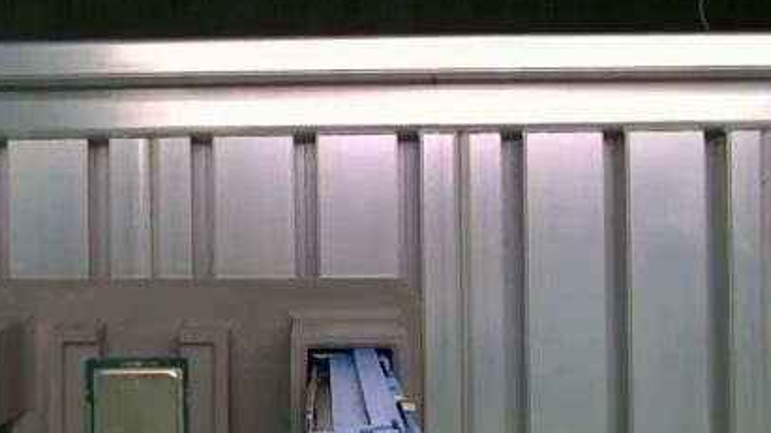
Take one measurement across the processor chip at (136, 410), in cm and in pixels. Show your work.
Real span ≈ 3.5 cm
Endpoints: (89, 410), (186, 410)
Span in the image = 186 - 89 = 97 px
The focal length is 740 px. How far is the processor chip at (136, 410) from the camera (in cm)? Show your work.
Depth = focal length × real span / span in the image = 740 × 3.5 / 97 = 26.7 cm
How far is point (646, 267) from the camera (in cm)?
28.5
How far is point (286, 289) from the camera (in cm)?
27.7
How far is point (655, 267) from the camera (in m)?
0.285
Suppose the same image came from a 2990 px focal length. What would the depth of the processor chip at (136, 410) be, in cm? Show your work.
Depth = focal length × real span / span in the image = 2990 × 3.5 / 97 = 107.9 cm
